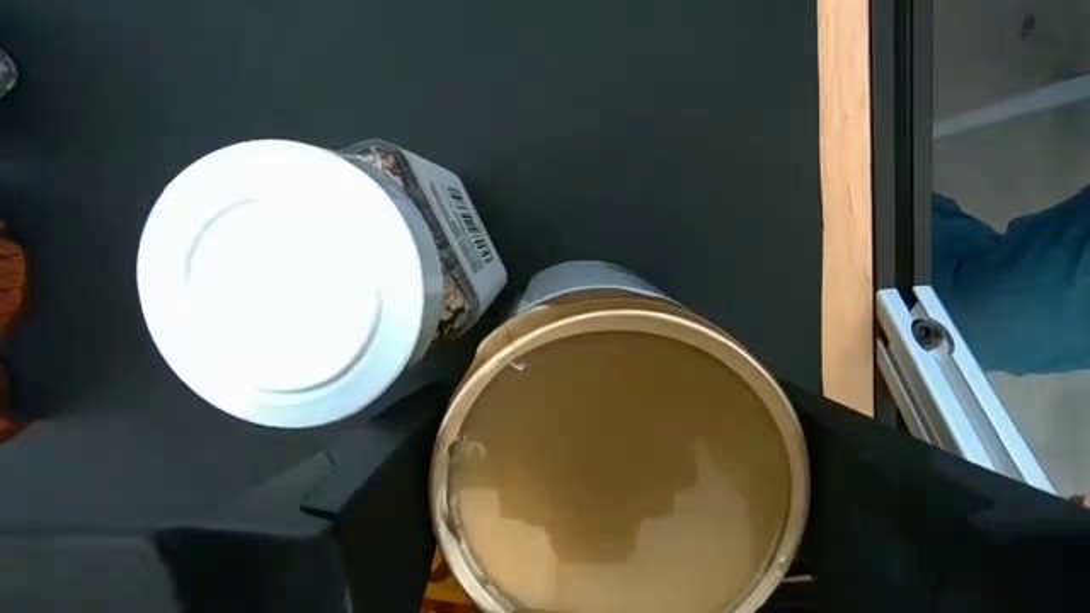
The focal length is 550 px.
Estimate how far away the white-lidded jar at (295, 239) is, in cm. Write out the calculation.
Real size ~ 4.1 cm
Endpoints: (247, 142), (375, 398)
Apparent size = sqrt((375 - 247)**2 + (398 - 142)**2) = 286 px
Distance from the camera = focal length * real size / apparent size = 550 * 4.1 / 286 = 7.9 cm
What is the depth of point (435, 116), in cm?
17.9
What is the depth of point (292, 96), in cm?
17.7
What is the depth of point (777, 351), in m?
0.192
